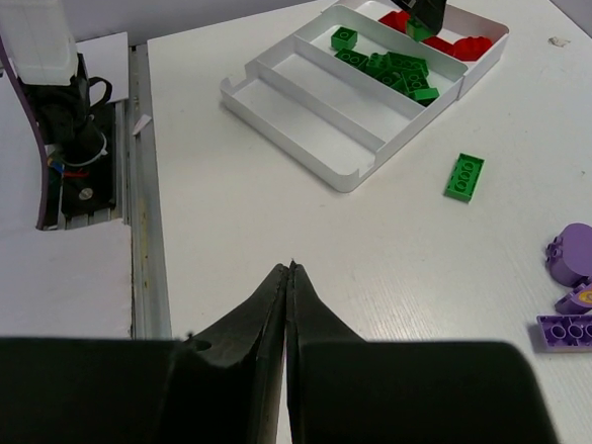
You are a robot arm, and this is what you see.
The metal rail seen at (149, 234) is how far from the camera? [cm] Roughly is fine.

51 centimeters

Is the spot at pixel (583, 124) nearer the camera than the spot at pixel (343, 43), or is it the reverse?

the spot at pixel (583, 124)

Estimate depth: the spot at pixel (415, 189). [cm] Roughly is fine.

50 centimeters

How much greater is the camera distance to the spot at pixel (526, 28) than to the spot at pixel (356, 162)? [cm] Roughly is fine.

12 centimeters

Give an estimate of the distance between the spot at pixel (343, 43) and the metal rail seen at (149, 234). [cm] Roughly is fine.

42 centimeters

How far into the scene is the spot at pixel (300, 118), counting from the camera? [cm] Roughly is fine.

58 centimeters

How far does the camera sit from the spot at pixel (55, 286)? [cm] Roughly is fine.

47 centimeters

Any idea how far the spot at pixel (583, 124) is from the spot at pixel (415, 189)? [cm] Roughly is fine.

26 centimeters

